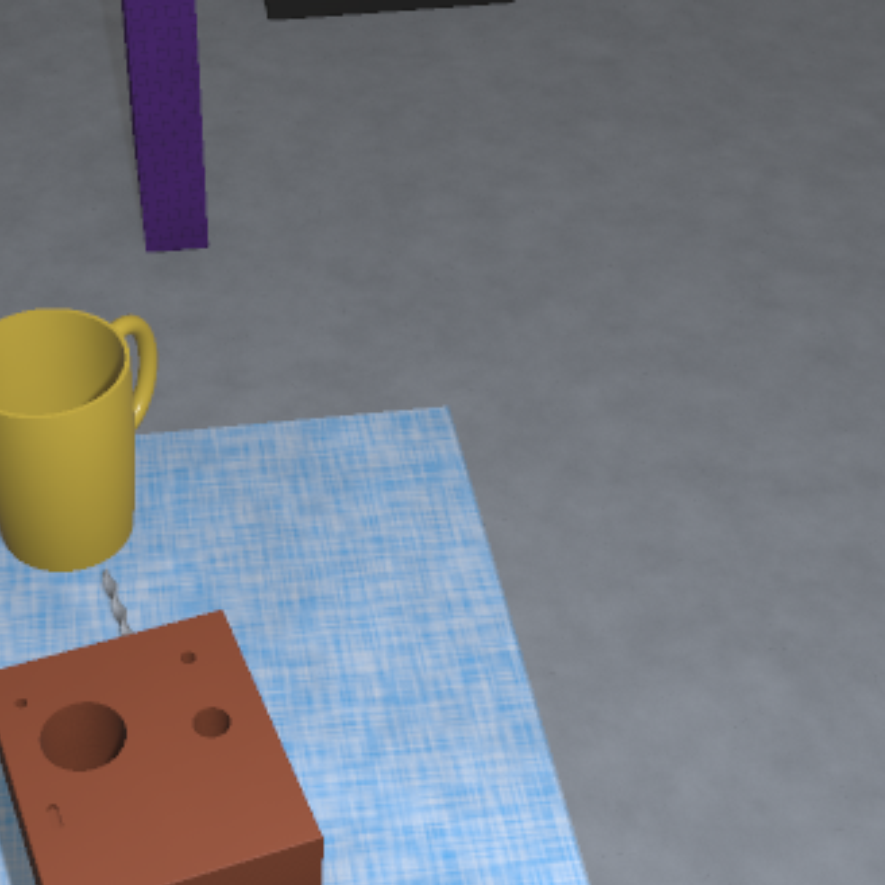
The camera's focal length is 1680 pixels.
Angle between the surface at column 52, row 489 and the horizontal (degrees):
87°
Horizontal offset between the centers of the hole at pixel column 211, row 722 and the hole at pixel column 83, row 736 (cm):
5 centimeters
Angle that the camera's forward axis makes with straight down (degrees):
48°
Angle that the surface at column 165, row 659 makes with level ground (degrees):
1°
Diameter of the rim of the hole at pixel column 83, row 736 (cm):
4 centimeters
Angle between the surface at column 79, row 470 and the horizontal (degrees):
88°
